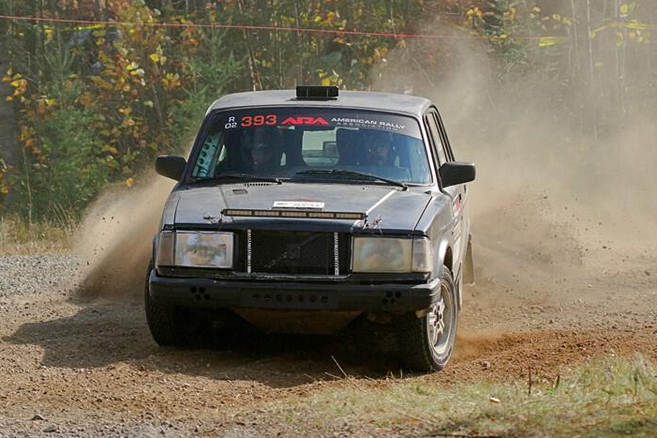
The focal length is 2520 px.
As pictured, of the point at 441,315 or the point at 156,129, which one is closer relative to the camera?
the point at 441,315

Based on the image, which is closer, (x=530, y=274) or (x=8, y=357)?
(x=8, y=357)

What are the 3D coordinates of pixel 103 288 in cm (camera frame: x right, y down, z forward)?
(-212, 66, 2382)

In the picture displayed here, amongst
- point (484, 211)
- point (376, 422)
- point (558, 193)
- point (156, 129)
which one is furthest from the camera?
point (156, 129)

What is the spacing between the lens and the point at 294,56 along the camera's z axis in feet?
156

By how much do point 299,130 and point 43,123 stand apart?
1075 inches

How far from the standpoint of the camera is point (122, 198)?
38.8 metres

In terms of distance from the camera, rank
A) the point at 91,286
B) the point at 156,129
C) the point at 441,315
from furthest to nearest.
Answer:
the point at 156,129 > the point at 91,286 > the point at 441,315

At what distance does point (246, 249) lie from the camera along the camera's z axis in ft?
52.7

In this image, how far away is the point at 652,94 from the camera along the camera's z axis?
166 feet

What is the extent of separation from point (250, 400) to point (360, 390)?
66 centimetres

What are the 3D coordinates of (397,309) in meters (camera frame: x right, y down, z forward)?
(0.43, 0.57, 15.79)

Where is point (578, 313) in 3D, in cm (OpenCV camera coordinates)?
(225, 85, 2265)

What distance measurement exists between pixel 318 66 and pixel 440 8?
3.04 m

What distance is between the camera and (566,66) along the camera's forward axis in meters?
51.0

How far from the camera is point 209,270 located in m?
16.2

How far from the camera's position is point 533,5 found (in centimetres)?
5076

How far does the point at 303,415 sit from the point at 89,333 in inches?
255

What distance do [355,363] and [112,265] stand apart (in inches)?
285

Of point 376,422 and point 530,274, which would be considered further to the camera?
point 530,274

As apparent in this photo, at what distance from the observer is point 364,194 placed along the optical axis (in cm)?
1716

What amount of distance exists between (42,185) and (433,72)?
8.19 m

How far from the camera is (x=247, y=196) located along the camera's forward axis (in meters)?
17.0
